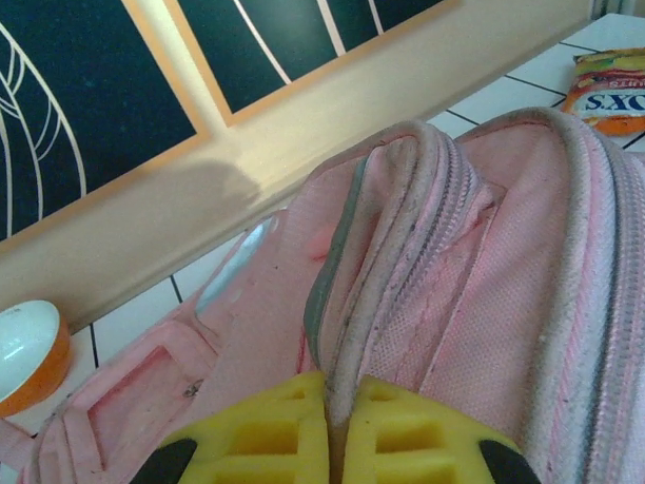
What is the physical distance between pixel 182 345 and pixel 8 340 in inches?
7.84

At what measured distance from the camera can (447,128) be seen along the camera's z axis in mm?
513

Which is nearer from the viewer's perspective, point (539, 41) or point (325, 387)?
point (325, 387)

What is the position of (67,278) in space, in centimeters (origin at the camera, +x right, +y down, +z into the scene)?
(-27.9, 4.0, 45.2)

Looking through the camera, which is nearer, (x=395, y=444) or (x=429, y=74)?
(x=395, y=444)

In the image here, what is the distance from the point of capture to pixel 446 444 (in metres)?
0.063

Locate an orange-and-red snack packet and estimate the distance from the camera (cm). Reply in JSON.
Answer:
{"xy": [617, 90], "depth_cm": 42.1}

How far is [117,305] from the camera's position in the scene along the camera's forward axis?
0.475 meters

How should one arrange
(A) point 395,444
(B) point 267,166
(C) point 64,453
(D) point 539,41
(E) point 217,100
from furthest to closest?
(D) point 539,41 > (B) point 267,166 > (E) point 217,100 > (C) point 64,453 > (A) point 395,444

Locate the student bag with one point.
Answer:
(491, 284)

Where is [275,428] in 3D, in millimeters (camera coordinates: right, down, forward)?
(-8, 32, 71)

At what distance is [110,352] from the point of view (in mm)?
420

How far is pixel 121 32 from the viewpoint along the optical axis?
0.364 meters

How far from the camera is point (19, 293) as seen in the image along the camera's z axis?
43.6 centimetres

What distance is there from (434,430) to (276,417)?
0.087 ft

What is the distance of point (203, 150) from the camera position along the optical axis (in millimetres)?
454

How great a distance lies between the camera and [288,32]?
0.432m

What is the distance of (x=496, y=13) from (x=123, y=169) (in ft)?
1.651

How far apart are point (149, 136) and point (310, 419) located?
1.360 ft
